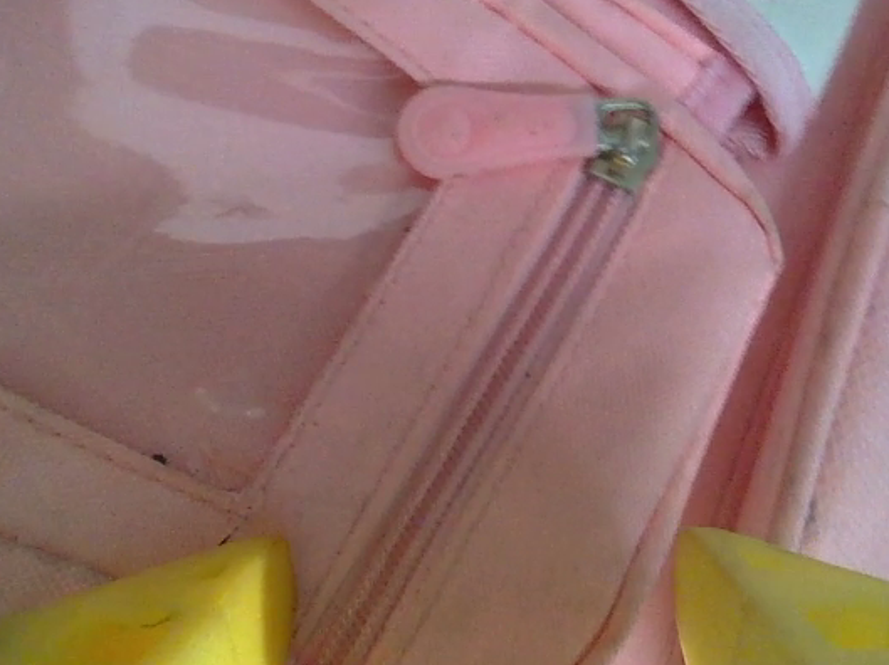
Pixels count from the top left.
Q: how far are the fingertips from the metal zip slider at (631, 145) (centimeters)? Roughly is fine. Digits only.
7

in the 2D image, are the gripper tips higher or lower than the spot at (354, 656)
higher

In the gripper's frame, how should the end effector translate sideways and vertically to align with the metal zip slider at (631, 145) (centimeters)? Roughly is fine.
2 right; 5 up

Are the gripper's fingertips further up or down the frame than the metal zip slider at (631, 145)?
down

